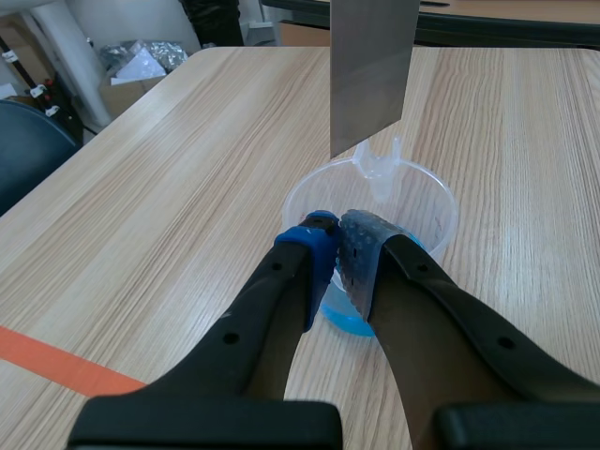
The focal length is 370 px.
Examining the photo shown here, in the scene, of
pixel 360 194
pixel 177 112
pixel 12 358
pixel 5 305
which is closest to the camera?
pixel 360 194

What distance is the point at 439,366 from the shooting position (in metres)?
0.080

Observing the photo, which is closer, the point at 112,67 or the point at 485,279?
the point at 485,279

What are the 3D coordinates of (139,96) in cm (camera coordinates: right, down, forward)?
(-84.6, -69.9, 188.6)

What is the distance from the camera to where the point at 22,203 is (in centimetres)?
40.0

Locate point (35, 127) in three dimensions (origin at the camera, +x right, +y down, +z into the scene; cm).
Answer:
(-34.0, -13.1, 46.2)

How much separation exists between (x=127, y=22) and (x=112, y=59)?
232 mm

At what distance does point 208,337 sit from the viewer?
0.070 m

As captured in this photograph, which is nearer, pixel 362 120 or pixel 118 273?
pixel 362 120

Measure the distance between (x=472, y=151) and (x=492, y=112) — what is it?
0.249ft

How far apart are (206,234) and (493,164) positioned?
0.889ft

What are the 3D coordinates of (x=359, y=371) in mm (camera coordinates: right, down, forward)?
(35, 87, 229)

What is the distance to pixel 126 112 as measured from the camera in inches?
20.34

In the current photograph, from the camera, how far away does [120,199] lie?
381 millimetres

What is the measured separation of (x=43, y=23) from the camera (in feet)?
5.942

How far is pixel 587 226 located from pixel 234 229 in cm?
28.3

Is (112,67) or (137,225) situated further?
(112,67)

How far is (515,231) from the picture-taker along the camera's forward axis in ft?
0.939

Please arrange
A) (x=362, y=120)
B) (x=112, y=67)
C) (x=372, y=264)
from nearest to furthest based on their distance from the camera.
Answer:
(x=372, y=264) < (x=362, y=120) < (x=112, y=67)

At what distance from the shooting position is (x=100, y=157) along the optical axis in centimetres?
44.2

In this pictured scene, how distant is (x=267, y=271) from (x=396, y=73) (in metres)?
0.113

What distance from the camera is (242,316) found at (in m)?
0.074

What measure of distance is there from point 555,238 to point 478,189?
2.84 inches
